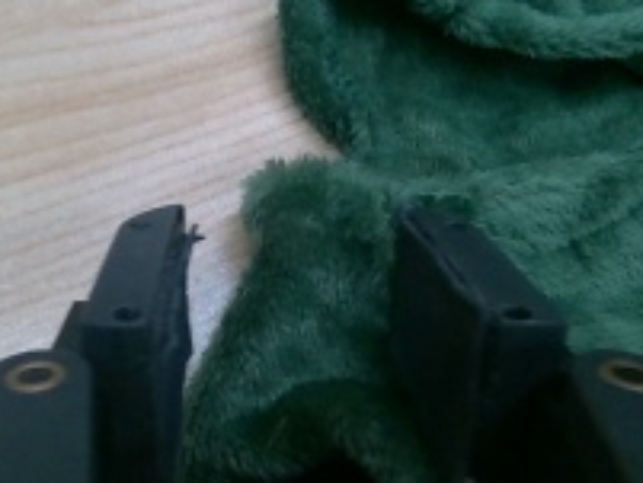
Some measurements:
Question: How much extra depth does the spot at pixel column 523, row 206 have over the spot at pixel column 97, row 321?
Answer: 49mm.

